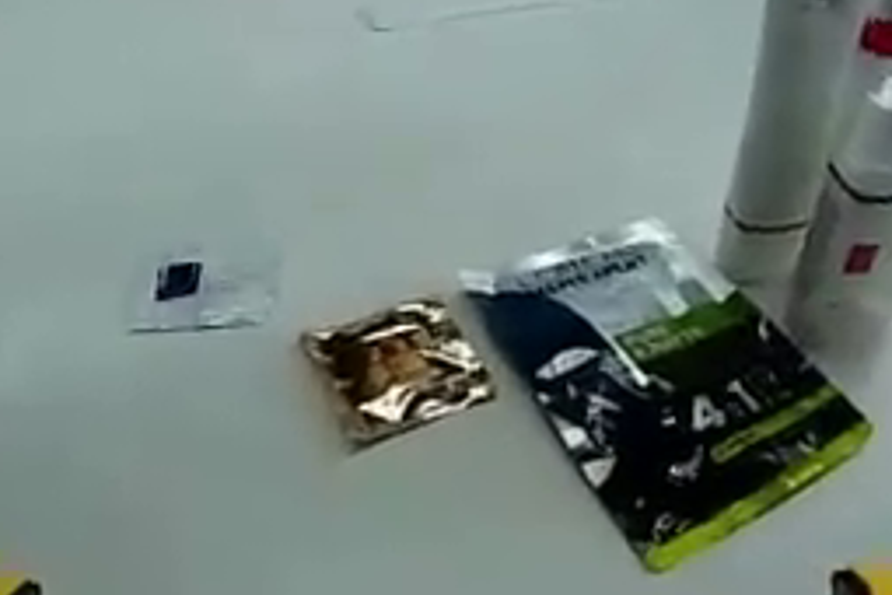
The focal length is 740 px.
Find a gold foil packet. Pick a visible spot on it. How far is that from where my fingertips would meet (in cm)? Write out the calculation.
Where the fingertips would meet: pixel (422, 533), depth: about 12.4 cm
Gold foil packet: pixel (404, 369), depth: about 29.5 cm
Ahead = object depth - fingertip depth = 29.5 - 12.4 = 17.1 cm
Right of the fingertips: about -1.1 cm
Down from the fingertips: about -0.2 cm
Straight-line distance = sqrt(ahead^2 + right^2 + down^2) = sqrt(17.1^2 + (-1.1)^2 + (-0.2)^2) = 17.1 cm
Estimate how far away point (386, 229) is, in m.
0.369
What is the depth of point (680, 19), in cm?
60.0
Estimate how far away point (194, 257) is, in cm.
35.3
